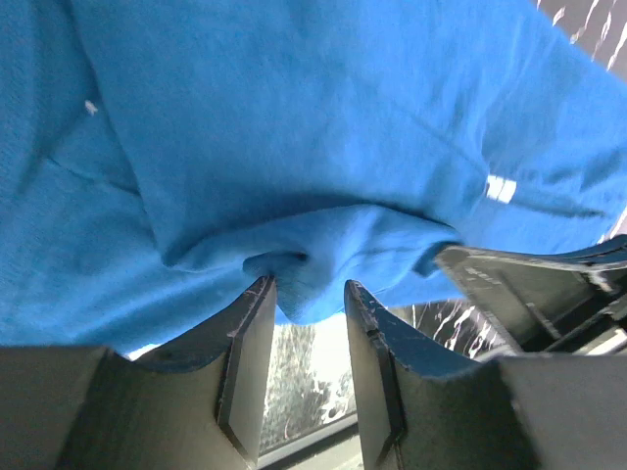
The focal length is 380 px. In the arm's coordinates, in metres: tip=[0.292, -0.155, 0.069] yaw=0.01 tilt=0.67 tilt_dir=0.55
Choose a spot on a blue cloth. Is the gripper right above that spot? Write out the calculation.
Blue cloth: pixel (310, 142)
Spot straight below the gripper: (274, 254)
Offset right in the image ≈ 0.027 m
Offset up in the image ≈ 0.042 m
Image right, in the arm's axes = (cos(yaw), sin(yaw)) = (cos(0.01), sin(0.01)) = (1.000, 0.010)
Image up, in the arm's axes = (-sin(yaw), cos(yaw)) = (-0.010, 1.000)
Move = offset right × image right + offset up × image up = 0.027 × (1.000, 0.010) + 0.042 × (-0.010, 1.000) = (0.027, 0.042) m
Goal = tip + move = (0.292, -0.155) + (0.027, 0.042) = (0.319, -0.113) m
Distance to move = √(0.027² + 0.042²) = 0.050 m
Lined up (within 0.02 m)? 0.050 ≥ 0.02, so no
